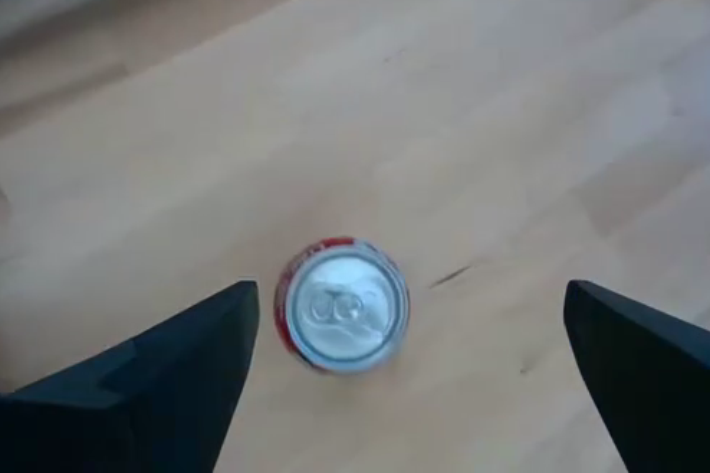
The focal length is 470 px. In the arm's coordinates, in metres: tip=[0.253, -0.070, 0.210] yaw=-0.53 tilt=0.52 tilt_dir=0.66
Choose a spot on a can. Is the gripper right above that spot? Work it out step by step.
Can: at (341, 299)
Going straight down, the gripper lands at: (342, 291)
Gap right in the picture: about 0.000 m
Gap up in the picture: about -0.004 m
Picture right, in the arm's axes = (cos(yaw), sin(yaw)) = (cos(-0.53), sin(-0.53)) = (0.863, -0.506)
Picture up, in the arm's axes = (-sin(yaw), cos(yaw)) = (0.506, 0.863)
Move = gap right * picture right + gap up * picture up = 0.000 * (0.863, -0.506) + (-0.004) * (0.506, 0.863) = (-0.002, -0.003) m
New position = tip + move = (0.253, -0.070) + (-0.002, -0.003) = (0.251, -0.073) m
Distance to move = sqrt((-0.002)^2 + (-0.003)^2) = 0.004 m
Lined up (within 0.02 m)? 0.004 < 0.02, so yes
